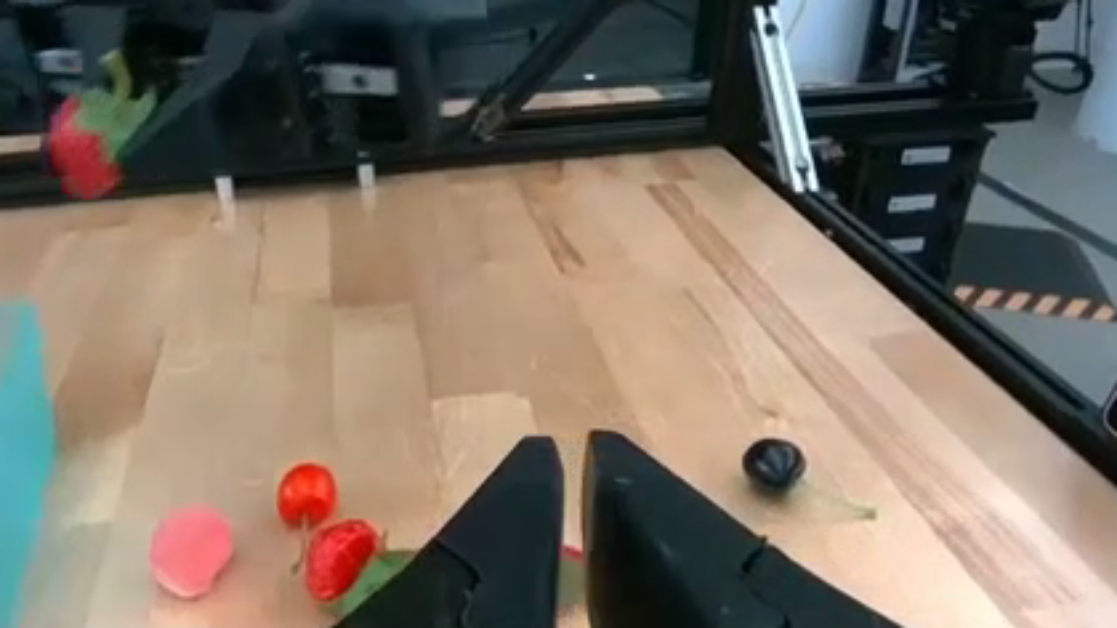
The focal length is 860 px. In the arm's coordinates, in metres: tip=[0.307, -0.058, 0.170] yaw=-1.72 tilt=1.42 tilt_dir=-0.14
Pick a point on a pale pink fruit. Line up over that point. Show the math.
Pale pink fruit: pixel (195, 533)
Where the gripper would land: below the image
Gap right in the image ≈ -0.126 m
Gap up in the image ≈ 0.157 m
Image right, in the arm's axes = (cos(yaw), sin(yaw)) = (cos(-1.72), sin(-1.72)) = (-0.149, -0.989)
Image up, in the arm's axes = (-sin(yaw), cos(yaw)) = (0.989, -0.149)
Move = gap right × image right + gap up × image up = -0.126 × (-0.149, -0.989) + 0.157 × (0.989, -0.149) = (0.174, 0.101) m
Target = tip + move = (0.307, -0.058) + (0.174, 0.101) = (0.481, 0.043) m
Length of the move = √(0.174² + 0.101²) = 0.201 m
Lined up before moving (within 0.02 m)? 0.201 ≥ 0.02, so no
